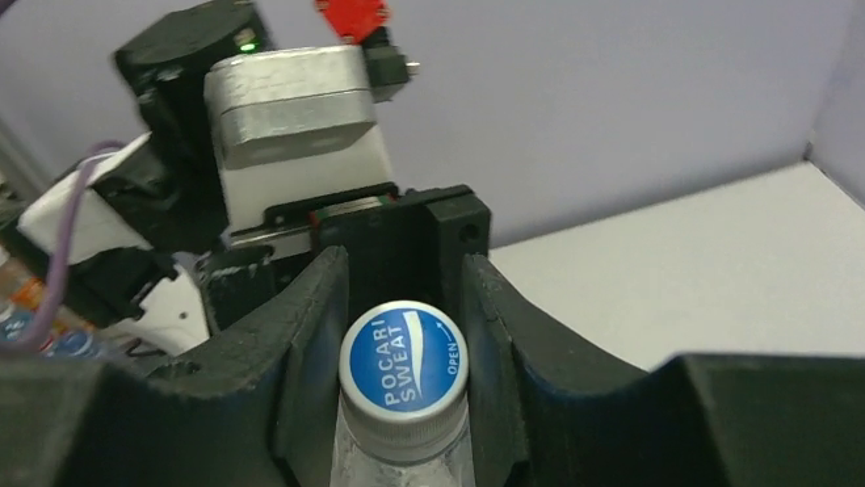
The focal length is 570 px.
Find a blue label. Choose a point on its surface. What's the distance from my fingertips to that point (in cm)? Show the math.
Where the fingertips would meet: at (404, 263), depth ≈ 14.9 cm
Blue label: at (406, 345), depth ≈ 13.1 cm
Ahead = object depth − fingertip depth = 13.1 − 14.9 = -1.8 cm
Right of the fingertips ≈ 0.1 cm
Down from the fingertips ≈ 1.7 cm
Straight-line distance = √(ahead² + right² + down²) = √((-1.8)² + 0.1² + 1.7²) = 2.5 cm
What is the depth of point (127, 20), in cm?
58.3
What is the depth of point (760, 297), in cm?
73.0
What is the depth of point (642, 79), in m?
0.74
